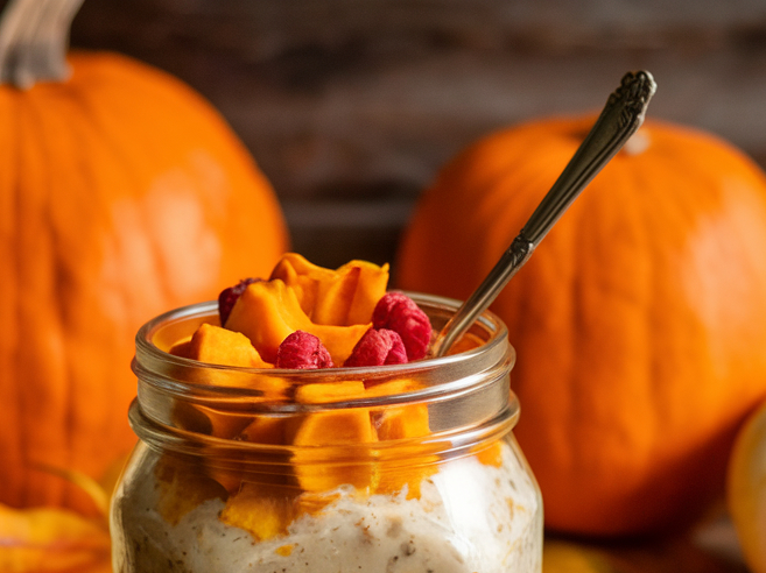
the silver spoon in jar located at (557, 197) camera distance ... 35.8 cm
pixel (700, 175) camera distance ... 52.1 cm
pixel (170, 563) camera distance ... 36.0 cm
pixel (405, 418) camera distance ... 35.3 cm
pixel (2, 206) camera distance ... 50.2 cm
